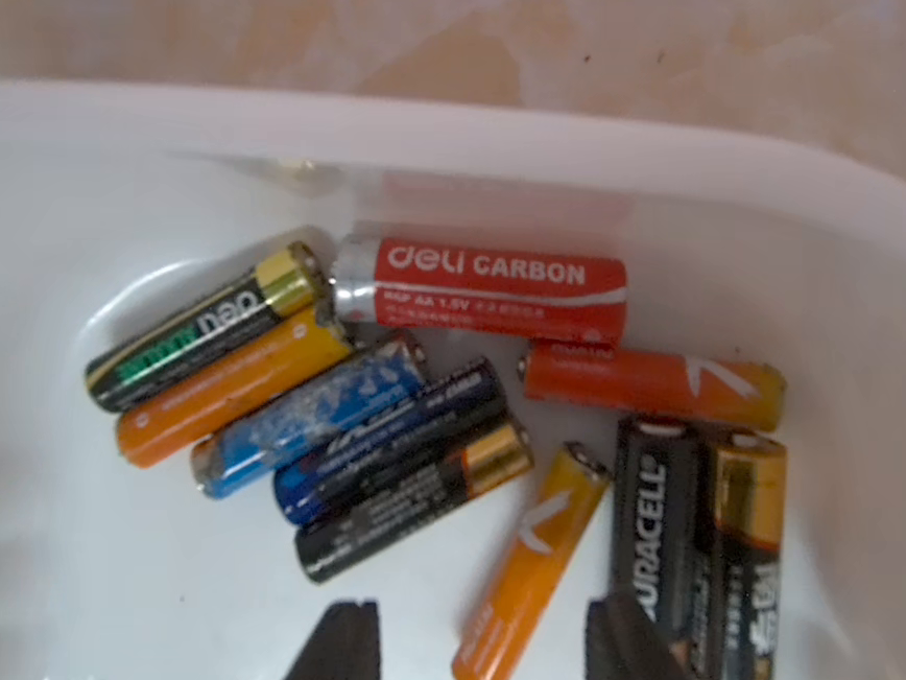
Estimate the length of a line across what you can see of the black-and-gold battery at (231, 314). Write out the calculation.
Physical size ≈ 4.5 cm
Edge pixels: (91, 398), (318, 264)
Size in the image = √((318 − 91)² + (398 − 264)²) = 264 px
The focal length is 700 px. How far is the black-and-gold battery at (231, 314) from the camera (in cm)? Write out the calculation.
Depth = focal length × physical size / size in the image = 700 × 4.5 / 264 = 11.9 cm
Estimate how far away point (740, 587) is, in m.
0.114
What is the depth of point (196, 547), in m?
0.132
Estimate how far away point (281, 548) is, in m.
0.131
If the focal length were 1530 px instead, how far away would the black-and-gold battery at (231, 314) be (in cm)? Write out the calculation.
Depth = focal length × physical size / size in the image = 1530 × 4.5 / 264 = 26.1 cm
